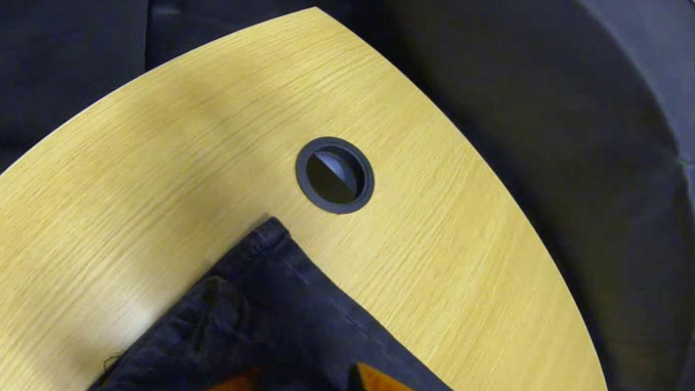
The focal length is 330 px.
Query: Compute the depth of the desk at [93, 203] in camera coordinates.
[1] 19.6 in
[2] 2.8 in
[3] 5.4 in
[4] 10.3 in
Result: 3
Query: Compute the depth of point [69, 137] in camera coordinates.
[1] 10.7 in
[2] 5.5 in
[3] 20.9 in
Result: 2
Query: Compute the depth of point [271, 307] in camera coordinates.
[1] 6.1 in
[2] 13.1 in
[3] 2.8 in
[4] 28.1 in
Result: 1
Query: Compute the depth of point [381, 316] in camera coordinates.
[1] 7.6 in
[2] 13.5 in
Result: 1
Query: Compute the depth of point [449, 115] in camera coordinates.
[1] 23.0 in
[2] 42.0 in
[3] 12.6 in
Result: 3
